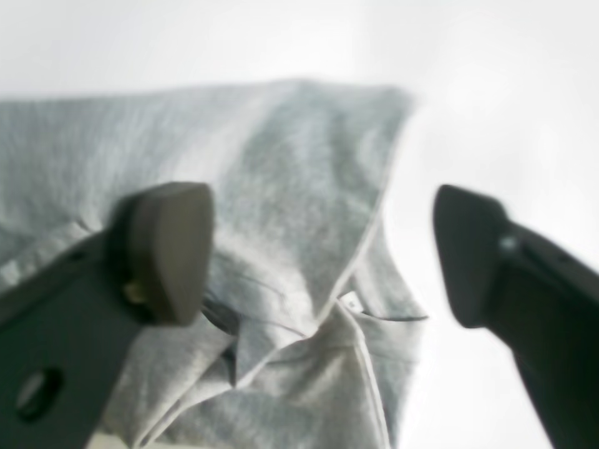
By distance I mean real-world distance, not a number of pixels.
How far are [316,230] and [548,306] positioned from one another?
0.480 ft

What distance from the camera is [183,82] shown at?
0.776 feet

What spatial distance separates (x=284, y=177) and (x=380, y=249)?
0.073m

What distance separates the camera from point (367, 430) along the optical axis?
7.50 inches

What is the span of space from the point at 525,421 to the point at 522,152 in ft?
0.546

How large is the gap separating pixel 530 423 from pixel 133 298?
23.5 centimetres

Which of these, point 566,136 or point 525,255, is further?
point 566,136

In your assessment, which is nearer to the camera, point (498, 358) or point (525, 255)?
point (525, 255)

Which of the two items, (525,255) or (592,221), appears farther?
(592,221)

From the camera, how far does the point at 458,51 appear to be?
219 millimetres

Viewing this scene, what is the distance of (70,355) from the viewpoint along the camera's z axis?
0.064 metres

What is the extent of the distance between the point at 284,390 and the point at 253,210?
10.9 centimetres

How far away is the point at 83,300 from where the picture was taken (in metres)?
0.067

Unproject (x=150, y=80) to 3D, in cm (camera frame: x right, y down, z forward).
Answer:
(-10.1, -9.9, 23.9)

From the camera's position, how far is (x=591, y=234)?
0.202m

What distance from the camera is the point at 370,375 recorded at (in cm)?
19.4

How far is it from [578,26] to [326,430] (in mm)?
305

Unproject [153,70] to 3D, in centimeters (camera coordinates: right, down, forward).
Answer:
(-9.9, -10.6, 24.0)

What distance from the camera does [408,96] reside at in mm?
215

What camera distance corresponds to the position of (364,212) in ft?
0.648

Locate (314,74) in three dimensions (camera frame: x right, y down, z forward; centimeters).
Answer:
(1.0, -10.1, 22.9)
